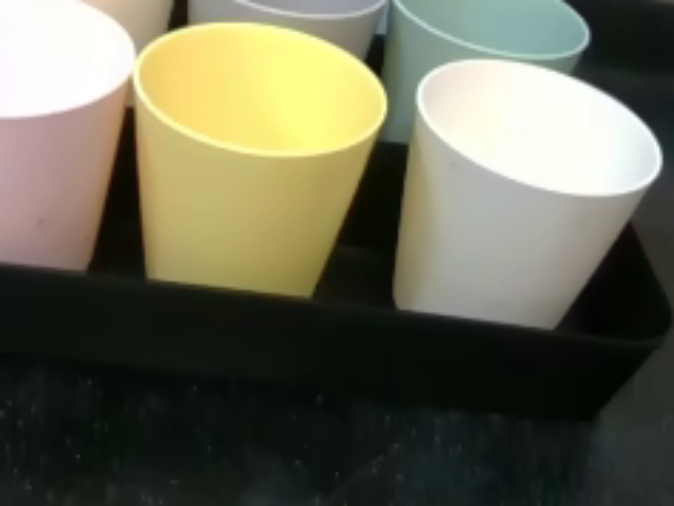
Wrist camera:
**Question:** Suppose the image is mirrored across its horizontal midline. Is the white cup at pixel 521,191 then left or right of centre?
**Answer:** right

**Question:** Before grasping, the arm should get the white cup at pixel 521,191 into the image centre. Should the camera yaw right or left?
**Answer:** right

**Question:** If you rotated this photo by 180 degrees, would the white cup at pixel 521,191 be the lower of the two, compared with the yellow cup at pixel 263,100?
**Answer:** no

